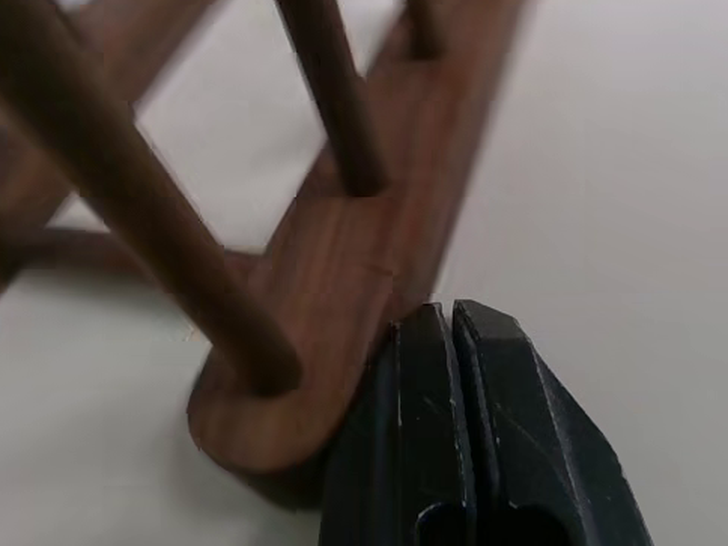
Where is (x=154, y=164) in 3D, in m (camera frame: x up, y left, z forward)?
(0.011, 0.022, 0.064)

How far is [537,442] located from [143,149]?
0.052 m

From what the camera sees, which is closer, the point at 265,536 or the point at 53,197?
the point at 265,536

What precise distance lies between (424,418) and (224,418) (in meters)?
0.033

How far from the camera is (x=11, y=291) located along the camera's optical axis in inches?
5.11

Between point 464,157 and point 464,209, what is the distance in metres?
0.010

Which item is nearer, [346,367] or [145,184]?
[145,184]

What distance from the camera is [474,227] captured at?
0.377ft

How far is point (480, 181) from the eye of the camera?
122 mm

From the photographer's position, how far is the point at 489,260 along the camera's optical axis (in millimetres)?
109

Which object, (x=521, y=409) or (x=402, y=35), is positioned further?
(x=402, y=35)

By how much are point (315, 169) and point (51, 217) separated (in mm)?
67

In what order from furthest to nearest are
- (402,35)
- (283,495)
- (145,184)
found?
1. (402,35)
2. (283,495)
3. (145,184)

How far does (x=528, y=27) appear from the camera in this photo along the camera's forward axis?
0.491 ft

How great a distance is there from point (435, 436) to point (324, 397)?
0.93 inches

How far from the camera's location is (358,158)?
4.01 inches

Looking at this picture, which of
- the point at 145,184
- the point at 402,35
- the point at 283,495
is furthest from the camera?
the point at 402,35

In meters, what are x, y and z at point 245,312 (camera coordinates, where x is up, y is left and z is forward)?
(-0.005, 0.015, 0.075)

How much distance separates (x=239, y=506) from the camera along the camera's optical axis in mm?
92

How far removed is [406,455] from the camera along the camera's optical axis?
6.2 cm

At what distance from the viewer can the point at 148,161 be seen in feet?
0.208

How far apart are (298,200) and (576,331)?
5.4cm

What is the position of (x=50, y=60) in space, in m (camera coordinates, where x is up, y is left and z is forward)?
(0.019, 0.028, 0.055)
